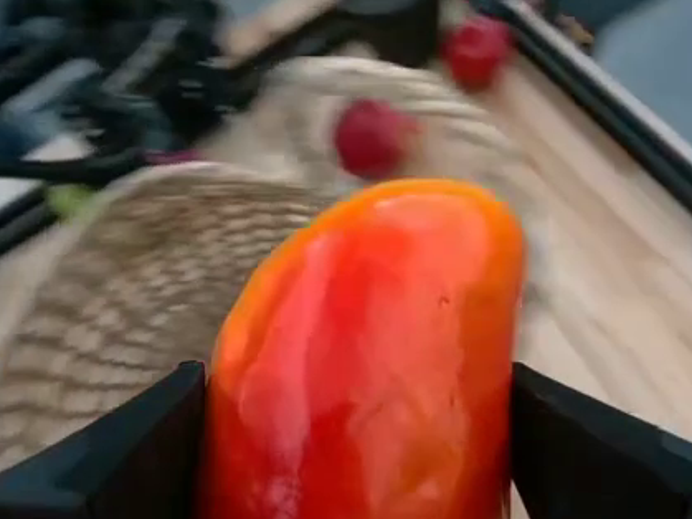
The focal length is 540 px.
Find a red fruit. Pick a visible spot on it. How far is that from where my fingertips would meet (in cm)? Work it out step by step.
Where the fingertips would meet: pixel (357, 383), depth: about 10.9 cm
Red fruit: pixel (481, 40), depth: about 51.5 cm
Forward = object depth - fingertip depth = 51.5 - 10.9 = 40.6 cm
Right of the fingertips: about 16.0 cm
Down from the fingertips: about -26.2 cm
Straight-line distance = sqrt(forward^2 + right^2 + down^2) = sqrt(40.6^2 + 16.0^2 + (-26.2)^2) = 50.9 cm
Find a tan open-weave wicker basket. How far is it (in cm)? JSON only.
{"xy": [165, 247], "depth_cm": 42.0}
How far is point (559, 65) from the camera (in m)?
0.517
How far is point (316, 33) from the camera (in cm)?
67.8
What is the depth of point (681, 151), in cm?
42.8
